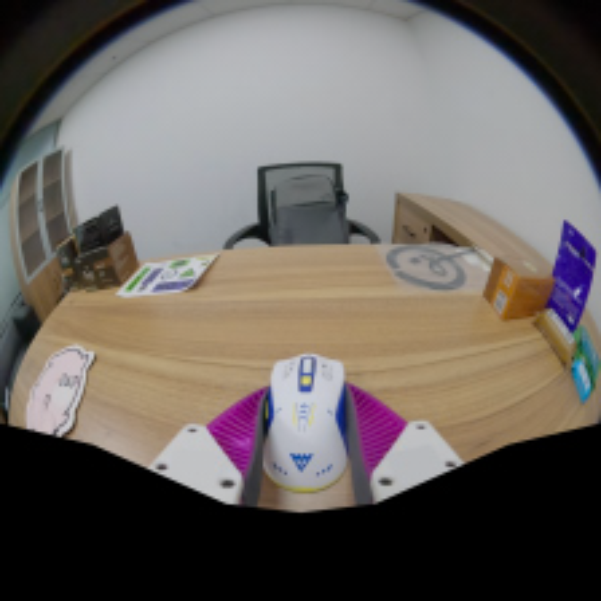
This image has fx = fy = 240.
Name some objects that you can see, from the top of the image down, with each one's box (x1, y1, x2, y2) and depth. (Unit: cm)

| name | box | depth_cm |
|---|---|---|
| black office chair | [223, 164, 381, 250] | 96.1 |
| wooden cabinet | [392, 193, 550, 266] | 84.5 |
| white green printed sheet | [118, 255, 217, 298] | 40.5 |

